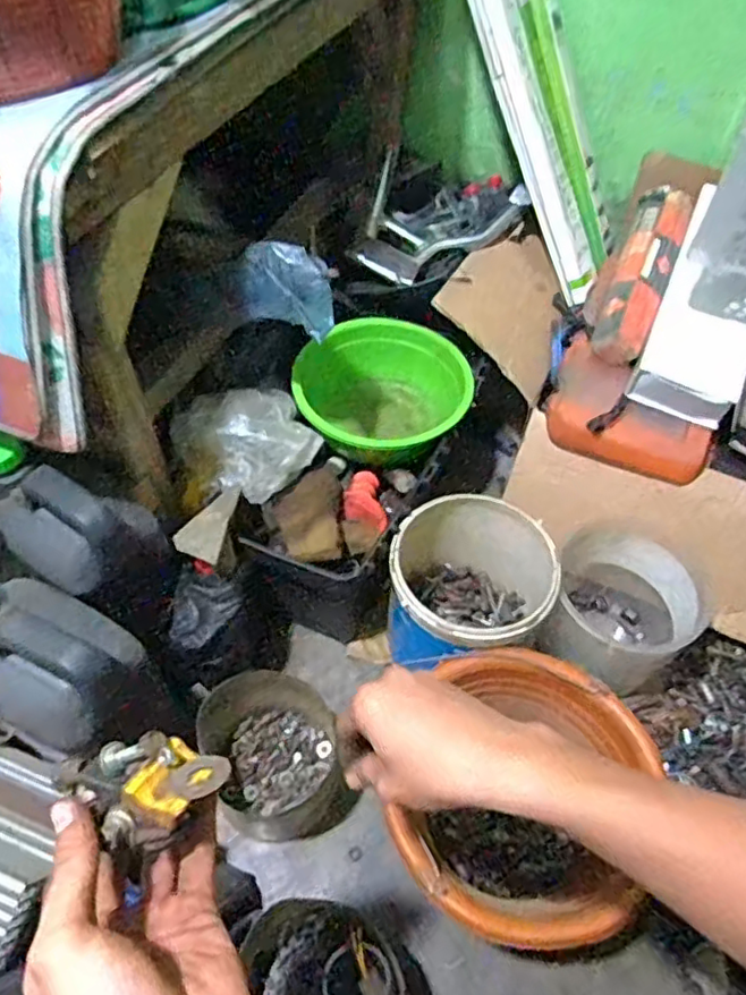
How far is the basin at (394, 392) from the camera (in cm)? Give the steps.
Edges: (290, 388), (475, 388)
Real size ≈ 24.0 cm
Size in pixels = 475 - 290 = 185 px
Focal length ≈ 700 px
Distance = focal length · real size / size in pixels = 700 · 24.0 / 185 = 90.8 cm
